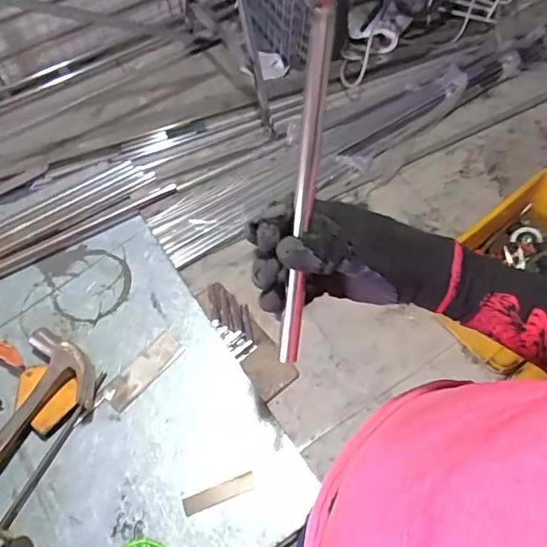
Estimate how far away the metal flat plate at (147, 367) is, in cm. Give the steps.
Edge pixels: (108, 404), (175, 340)
Real size ≈ 11.6 cm
Size in pixels = √((175 − 108)² + (404 − 340)²) = 93 px
Focal length ≈ 510 px
Depth = focal length × real size ÷ size in pixels = 510 × 11.6 ÷ 93 = 63.6 cm
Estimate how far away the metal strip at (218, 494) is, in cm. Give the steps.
Edge pixels: (183, 509), (254, 479)
Real size ≈ 8.8 cm
Size in pixels = √((254 − 183)² + (509 − 479)²) = 77 px
Depth = focal length × real size ÷ size in pixels = 510 × 8.8 ÷ 77 = 58.3 cm
